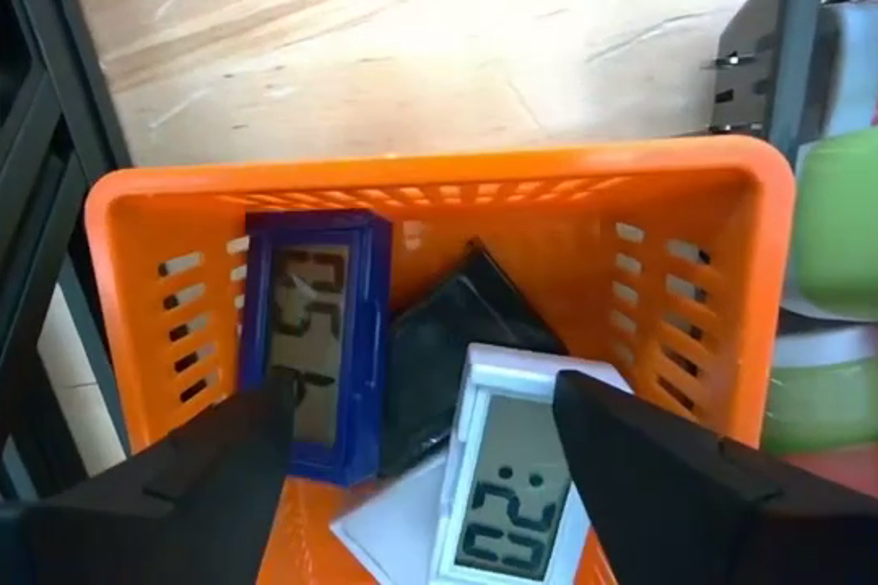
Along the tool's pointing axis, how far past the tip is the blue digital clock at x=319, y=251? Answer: 26 millimeters
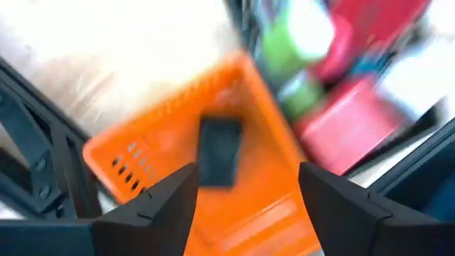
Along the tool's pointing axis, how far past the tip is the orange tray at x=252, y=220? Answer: 79 millimeters
